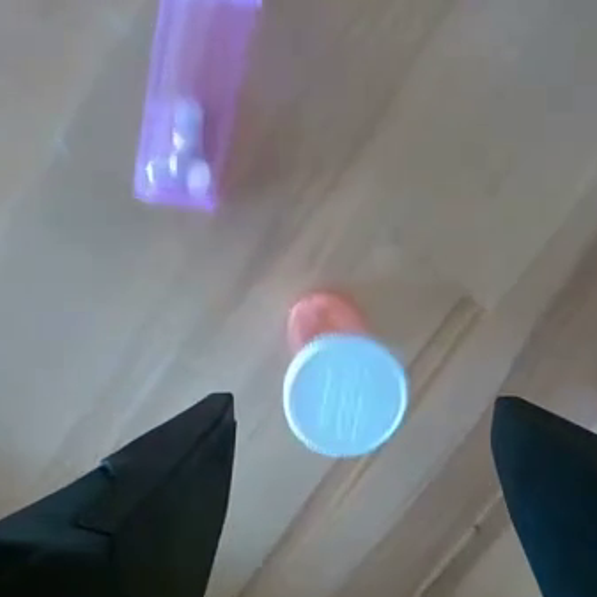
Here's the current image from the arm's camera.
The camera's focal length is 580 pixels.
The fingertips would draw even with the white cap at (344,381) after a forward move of 0.3 inches.
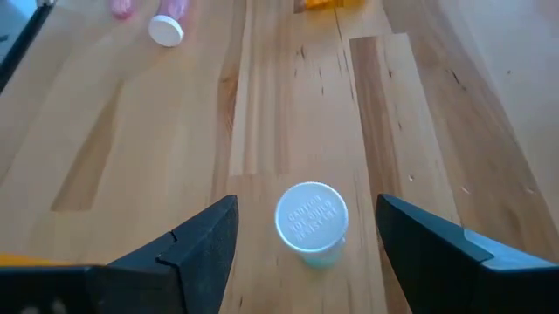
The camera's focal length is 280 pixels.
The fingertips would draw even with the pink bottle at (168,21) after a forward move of 6.5 inches.
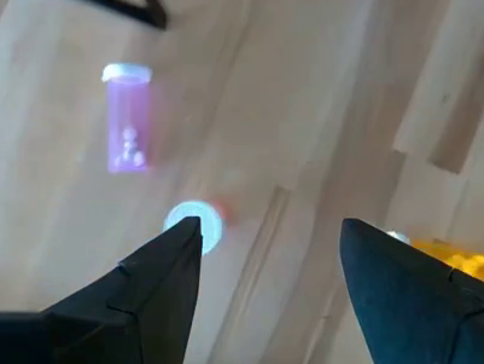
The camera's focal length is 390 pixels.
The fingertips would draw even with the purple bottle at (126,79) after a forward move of 6.3 inches.
